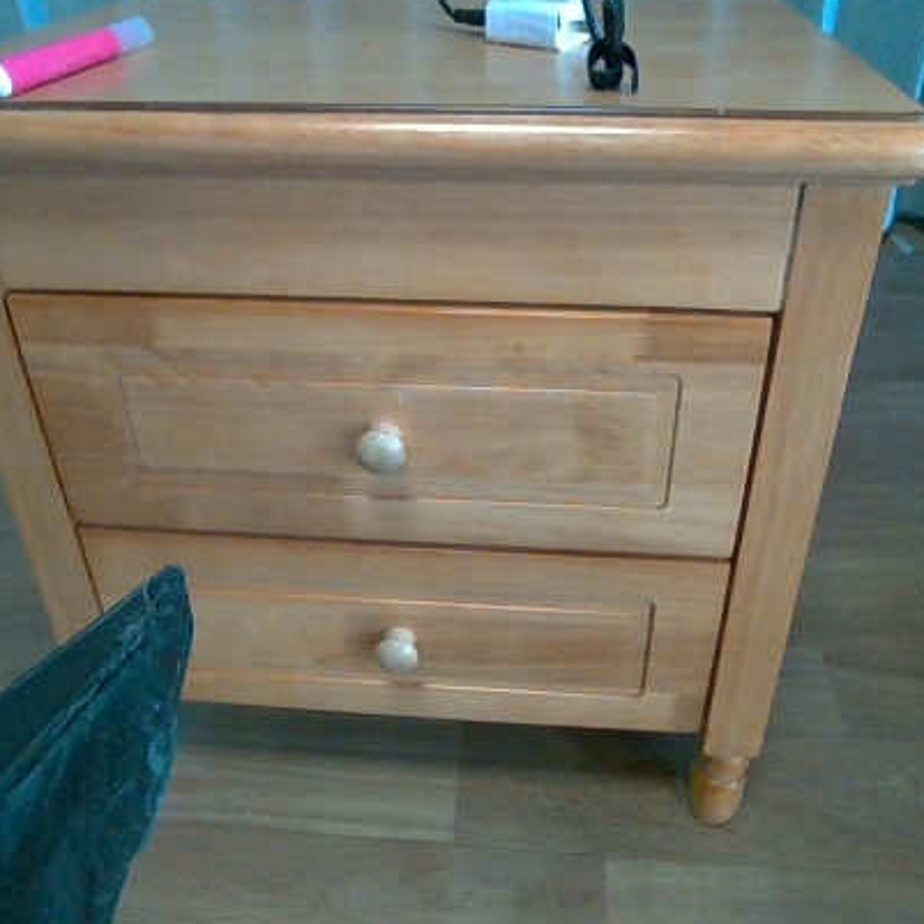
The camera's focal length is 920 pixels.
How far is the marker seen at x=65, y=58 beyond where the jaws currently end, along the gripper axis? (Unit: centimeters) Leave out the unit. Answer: 38.7
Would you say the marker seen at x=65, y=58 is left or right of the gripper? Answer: left
